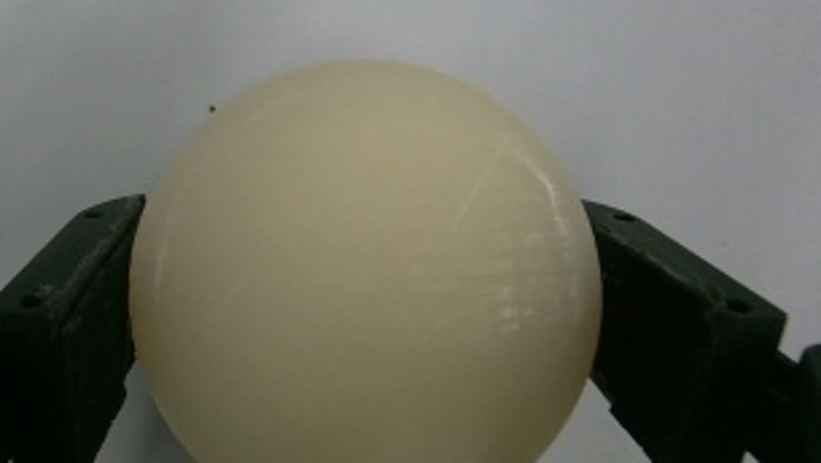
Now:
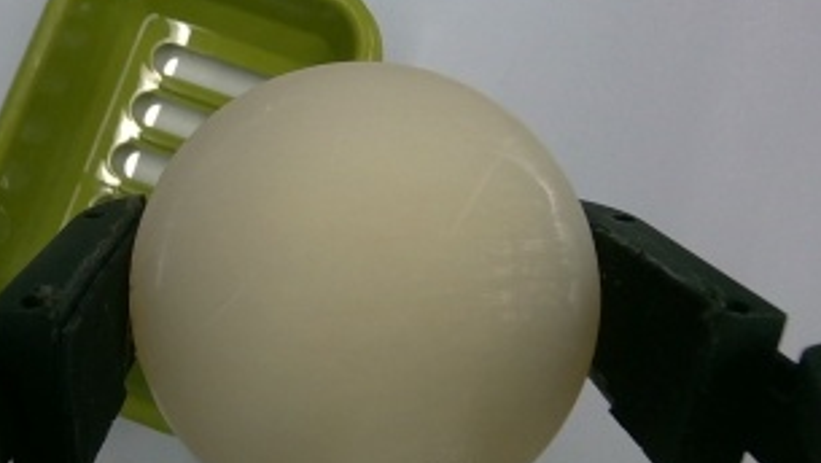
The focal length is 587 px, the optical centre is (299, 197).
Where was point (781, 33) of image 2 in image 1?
out of view
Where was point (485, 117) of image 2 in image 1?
moved
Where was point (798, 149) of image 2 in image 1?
out of view
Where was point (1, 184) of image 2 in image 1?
out of view
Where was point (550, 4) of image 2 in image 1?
out of view
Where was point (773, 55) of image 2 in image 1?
out of view
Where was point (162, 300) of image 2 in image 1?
moved
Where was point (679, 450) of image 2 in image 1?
on the gripper
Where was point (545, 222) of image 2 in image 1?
moved
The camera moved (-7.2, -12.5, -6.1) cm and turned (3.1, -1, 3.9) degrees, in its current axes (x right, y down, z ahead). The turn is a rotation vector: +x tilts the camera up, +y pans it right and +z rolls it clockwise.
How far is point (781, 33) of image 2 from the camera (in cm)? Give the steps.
Match in image 1: out of view, so can't triangulate
Estimated depth ≈ 19.7 cm
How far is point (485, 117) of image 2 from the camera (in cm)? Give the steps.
Match in image 1: it moved, so can't triangulate
Estimated depth ≈ 8.0 cm
